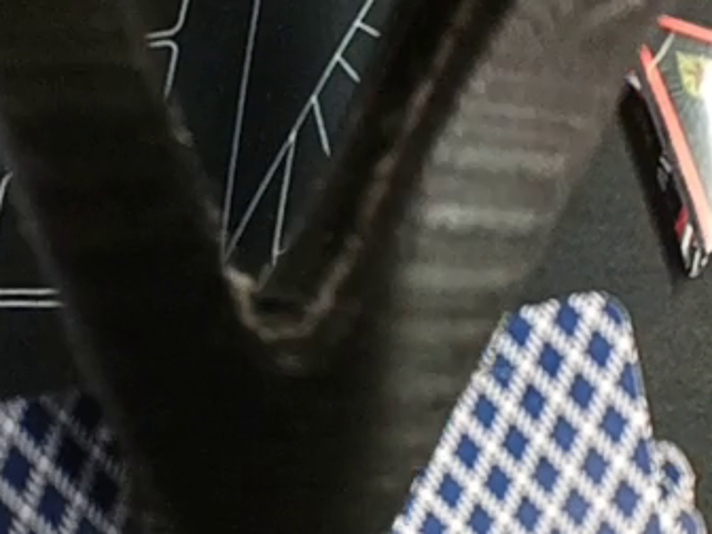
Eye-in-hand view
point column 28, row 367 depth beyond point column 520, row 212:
117mm
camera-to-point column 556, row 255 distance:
146mm
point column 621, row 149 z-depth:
152mm
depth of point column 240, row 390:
40mm
